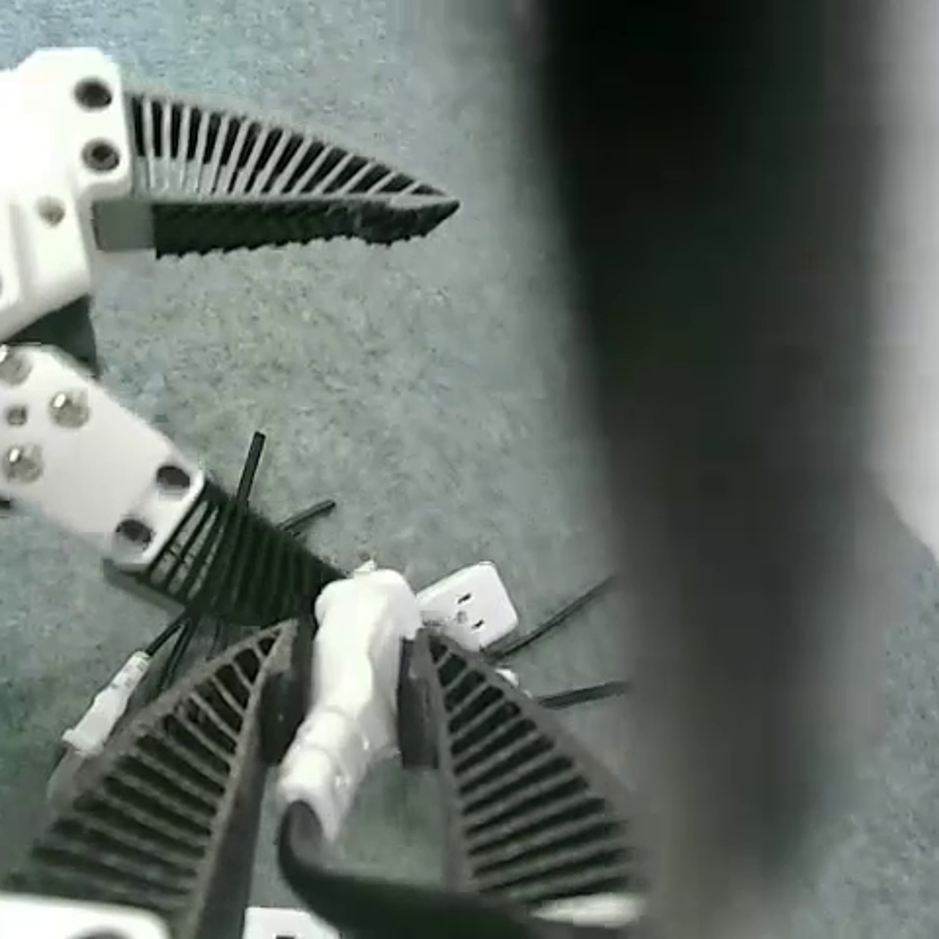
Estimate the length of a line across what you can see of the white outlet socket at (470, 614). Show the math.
Actual size ≈ 3.1 cm
Endpoints: (450, 574), (486, 646)
Size in pixels = √((486 − 450)² + (646 − 574)²) = 80 px
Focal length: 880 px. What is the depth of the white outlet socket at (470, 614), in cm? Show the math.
Distance from the camera = focal length × actual size ÷ size in pixels = 880 × 3.1 ÷ 80 = 34.1 cm
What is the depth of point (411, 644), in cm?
12.0
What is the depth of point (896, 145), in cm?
44.1
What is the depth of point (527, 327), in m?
0.449
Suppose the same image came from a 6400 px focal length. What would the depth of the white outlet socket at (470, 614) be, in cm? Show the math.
Distance from the camera = focal length × actual size ÷ size in pixels = 6400 × 3.1 ÷ 80 = 248.0 cm
